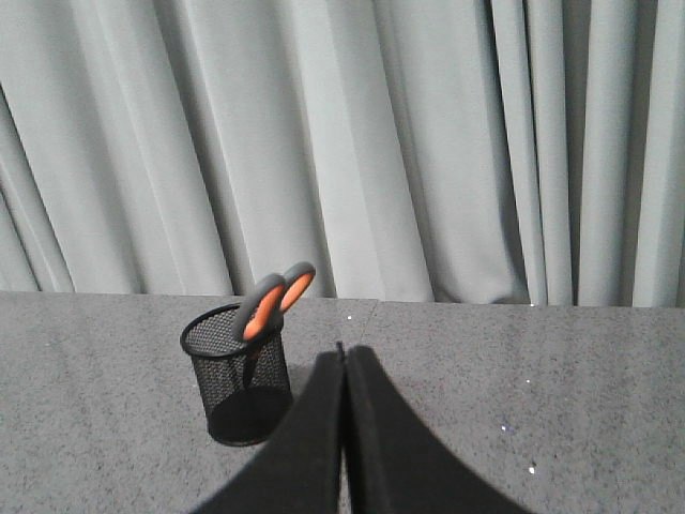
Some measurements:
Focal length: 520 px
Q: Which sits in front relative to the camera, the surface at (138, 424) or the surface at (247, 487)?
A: surface at (247, 487)
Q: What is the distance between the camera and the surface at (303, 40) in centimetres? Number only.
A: 59.0
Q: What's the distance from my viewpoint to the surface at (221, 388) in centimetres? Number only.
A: 43.7
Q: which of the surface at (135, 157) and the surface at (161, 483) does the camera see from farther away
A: surface at (135, 157)
